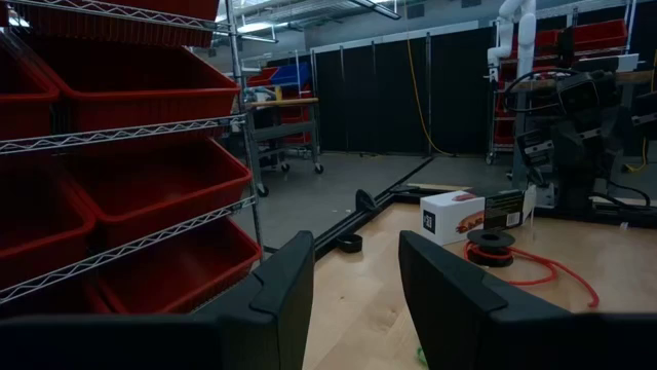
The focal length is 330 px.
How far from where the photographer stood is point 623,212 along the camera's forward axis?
0.592 metres

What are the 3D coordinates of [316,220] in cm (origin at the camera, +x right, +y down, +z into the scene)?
(-11.1, 25.7, 264.0)

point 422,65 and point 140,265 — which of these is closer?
point 140,265

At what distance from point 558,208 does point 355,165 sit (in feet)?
12.525

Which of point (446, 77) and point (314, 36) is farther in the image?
point (314, 36)

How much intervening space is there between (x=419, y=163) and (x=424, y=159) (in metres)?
0.099

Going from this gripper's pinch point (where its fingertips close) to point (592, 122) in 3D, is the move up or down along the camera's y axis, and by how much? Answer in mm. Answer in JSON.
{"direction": "up", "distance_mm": 115}

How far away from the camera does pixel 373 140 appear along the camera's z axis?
4793 mm

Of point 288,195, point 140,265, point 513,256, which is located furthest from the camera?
point 288,195

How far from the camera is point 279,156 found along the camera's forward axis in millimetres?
4730

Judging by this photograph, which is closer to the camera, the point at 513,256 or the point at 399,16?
the point at 513,256

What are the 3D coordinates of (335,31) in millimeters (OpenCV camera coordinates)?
(66, -2336, 4948)

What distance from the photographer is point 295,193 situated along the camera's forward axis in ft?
11.339

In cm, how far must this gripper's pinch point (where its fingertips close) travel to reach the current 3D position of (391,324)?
31.0

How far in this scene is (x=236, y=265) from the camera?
1306mm

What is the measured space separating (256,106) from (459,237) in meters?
3.108

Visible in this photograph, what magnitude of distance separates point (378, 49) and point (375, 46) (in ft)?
0.199

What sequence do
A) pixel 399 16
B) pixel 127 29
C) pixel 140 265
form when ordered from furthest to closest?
pixel 399 16 > pixel 140 265 > pixel 127 29

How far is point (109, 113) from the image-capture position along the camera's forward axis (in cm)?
88.5

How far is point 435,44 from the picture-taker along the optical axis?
163.64 inches

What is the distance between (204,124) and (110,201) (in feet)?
1.242

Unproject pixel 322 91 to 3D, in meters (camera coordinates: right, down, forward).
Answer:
(-0.119, -1.442, 5.006)

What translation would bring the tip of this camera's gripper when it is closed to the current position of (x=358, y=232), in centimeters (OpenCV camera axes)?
(4.5, 6.8, 54.0)

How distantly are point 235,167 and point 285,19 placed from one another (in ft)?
14.704

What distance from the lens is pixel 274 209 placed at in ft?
9.932

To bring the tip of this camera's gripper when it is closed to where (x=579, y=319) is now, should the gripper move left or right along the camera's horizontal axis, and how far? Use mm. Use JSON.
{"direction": "right", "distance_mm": 21}

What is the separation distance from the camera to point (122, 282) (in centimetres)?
107.1
